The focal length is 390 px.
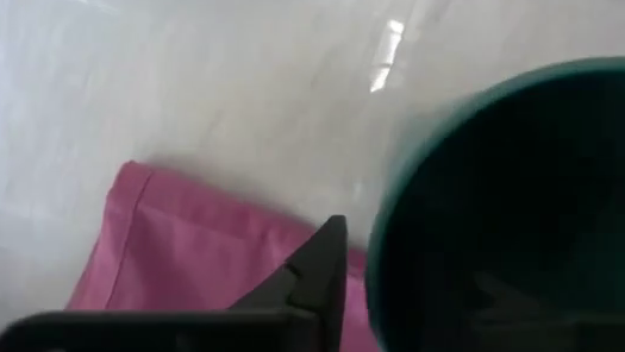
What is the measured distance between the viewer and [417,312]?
3.09 inches

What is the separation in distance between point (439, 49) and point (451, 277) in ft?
0.48

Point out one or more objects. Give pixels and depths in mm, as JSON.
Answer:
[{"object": "dark green handleless tumbler", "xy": [544, 202], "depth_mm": 132}]

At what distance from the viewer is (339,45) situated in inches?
7.26

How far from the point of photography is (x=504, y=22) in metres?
0.18

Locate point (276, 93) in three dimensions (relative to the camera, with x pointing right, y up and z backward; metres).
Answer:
(-0.017, 0.040, -0.188)

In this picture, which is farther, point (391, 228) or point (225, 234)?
point (225, 234)

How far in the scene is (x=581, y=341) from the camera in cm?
3.6

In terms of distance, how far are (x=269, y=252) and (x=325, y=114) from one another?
75 millimetres

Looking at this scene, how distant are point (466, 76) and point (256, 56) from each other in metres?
0.10

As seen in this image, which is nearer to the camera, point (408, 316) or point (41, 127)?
point (408, 316)

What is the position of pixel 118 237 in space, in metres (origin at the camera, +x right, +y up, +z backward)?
(-0.093, -0.030, -0.191)

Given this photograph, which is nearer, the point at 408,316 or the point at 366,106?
the point at 408,316

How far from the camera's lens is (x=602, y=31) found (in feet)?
0.60

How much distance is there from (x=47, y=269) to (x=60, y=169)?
2.07 inches

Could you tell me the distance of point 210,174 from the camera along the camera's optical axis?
0.643ft

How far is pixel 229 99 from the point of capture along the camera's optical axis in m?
0.19

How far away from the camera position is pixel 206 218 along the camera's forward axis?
0.634 feet
